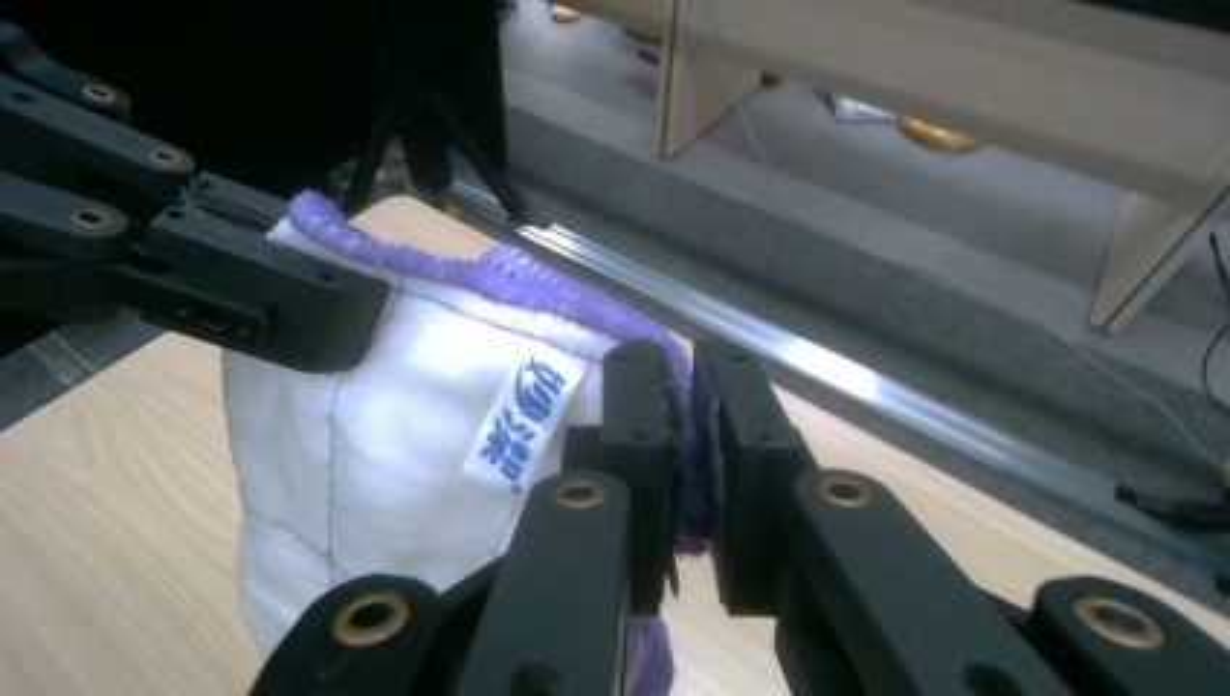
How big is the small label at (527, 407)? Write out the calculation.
Physical size ≈ 3.2 cm
Edges: (490, 487), (555, 351)
Apparent size = √((555 - 490)² + (487 - 351)²) = 151 px
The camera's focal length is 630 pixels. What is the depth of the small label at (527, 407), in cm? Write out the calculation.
Depth = focal length · physical size / apparent size = 630 · 3.2 / 151 = 13.4 cm
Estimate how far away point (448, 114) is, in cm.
149.4
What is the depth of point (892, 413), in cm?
126.2
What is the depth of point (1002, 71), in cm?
126.5
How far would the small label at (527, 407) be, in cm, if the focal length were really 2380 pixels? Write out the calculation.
Depth = focal length · physical size / apparent size = 2380 · 3.2 / 151 = 50.4 cm
